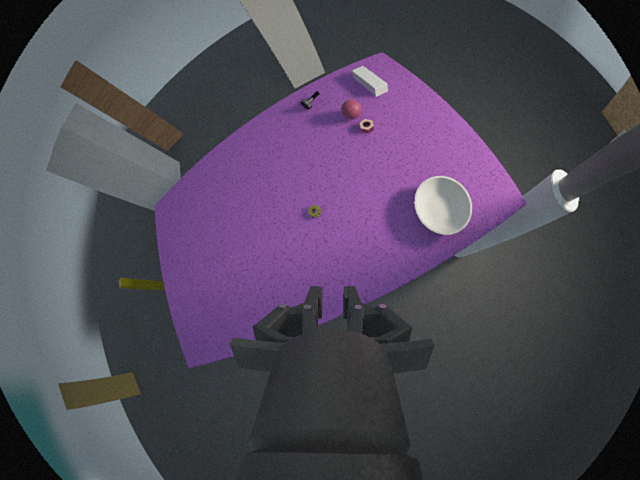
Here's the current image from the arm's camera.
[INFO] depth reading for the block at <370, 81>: 38.6 centimetres
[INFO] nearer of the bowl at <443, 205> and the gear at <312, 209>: the bowl
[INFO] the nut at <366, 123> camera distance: 39.0 centimetres
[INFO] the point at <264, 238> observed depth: 41.7 centimetres
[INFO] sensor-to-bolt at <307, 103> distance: 42.4 centimetres
